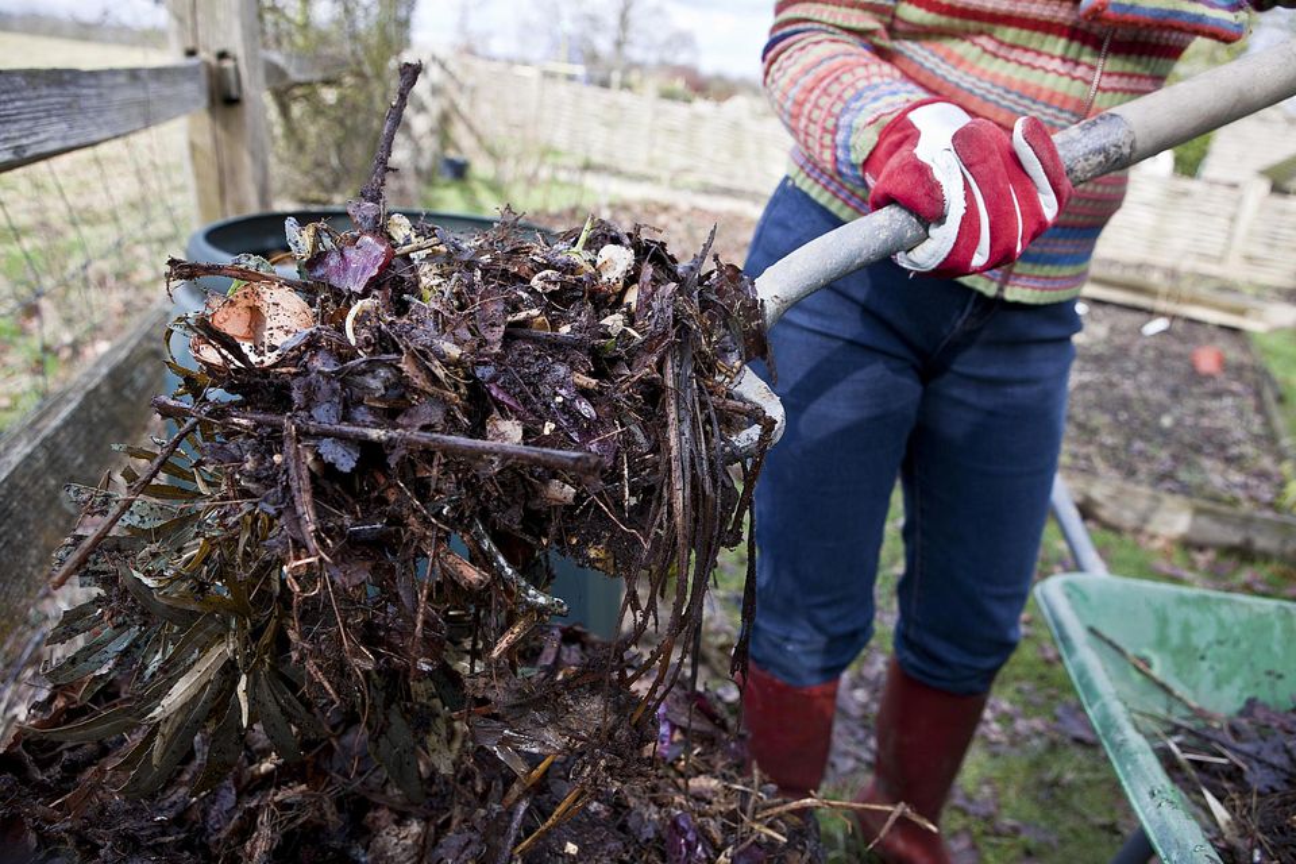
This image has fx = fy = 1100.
1. At what distance from the camera does the red rubber boot at (789, 729) appear (centimetres)? Number only.
108.6
2. Depth check: which is nearer the camera, the red and white gardening glove or the point at (182, 586)?
point at (182, 586)
3. Is the point at (964, 180) or the point at (1003, 65) the nearer one?
point at (964, 180)
4. The point at (231, 367): more than 40 cm from the lens or not? Return a boolean.
true
